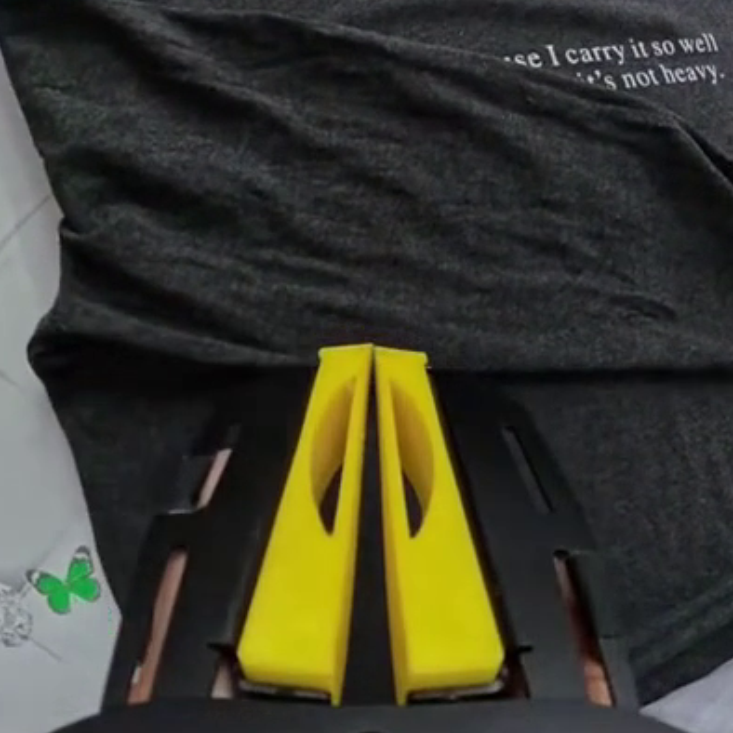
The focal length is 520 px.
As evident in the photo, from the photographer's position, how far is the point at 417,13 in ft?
0.744

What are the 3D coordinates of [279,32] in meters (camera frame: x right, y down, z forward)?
(-0.041, -0.156, 0.213)

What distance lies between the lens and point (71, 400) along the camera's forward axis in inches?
8.65

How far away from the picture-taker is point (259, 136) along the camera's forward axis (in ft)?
0.732

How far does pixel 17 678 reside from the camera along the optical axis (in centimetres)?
22.1

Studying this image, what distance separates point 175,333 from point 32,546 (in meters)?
0.137

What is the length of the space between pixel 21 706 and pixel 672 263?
1.413 ft

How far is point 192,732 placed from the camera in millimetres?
49

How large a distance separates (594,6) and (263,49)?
183 mm

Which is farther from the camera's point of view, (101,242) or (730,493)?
(730,493)

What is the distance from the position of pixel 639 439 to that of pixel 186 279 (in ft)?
0.759

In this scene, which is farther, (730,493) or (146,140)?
(730,493)

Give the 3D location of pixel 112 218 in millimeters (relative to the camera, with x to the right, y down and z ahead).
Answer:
(-109, -63, 204)

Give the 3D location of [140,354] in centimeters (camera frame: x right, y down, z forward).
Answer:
(-9.9, -0.5, 21.7)

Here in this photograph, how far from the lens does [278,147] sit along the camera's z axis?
225 mm

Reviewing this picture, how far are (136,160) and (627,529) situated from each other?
0.965 ft

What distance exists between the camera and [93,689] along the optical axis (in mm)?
225

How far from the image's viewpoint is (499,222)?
0.233 m

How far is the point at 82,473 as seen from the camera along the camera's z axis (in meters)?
0.222

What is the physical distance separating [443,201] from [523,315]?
64mm
